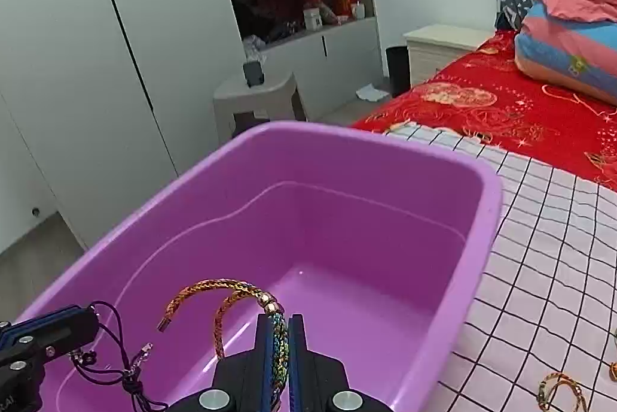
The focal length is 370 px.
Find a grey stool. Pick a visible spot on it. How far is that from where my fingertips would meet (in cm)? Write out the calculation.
Where the fingertips would meet: pixel (280, 344), depth ≈ 12.9 cm
Grey stool: pixel (240, 106), depth ≈ 126.3 cm
Forward = object depth − fingertip depth = 126.3 − 12.9 = 113.4 cm
Right of the fingertips ≈ -13.5 cm
Down from the fingertips ≈ -52.9 cm
Total distance = √(forward² + right² + down²) = √(113.4² + (-13.5)² + (-52.9)²) = 125.9 cm
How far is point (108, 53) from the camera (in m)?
1.144
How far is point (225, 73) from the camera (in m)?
1.512
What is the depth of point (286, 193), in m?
0.399
